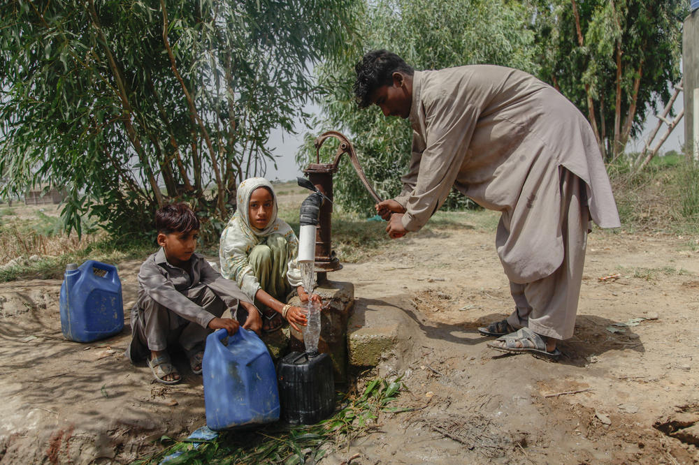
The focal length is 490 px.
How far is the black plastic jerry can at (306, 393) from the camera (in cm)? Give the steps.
Opposite edges: (304, 352), (304, 425)
True size ≈ 36.3 cm
Size in the image = 425 - 352 = 73 px
Distance = focal length × true size / size in the image = 490 × 36.3 / 73 = 243.7 cm
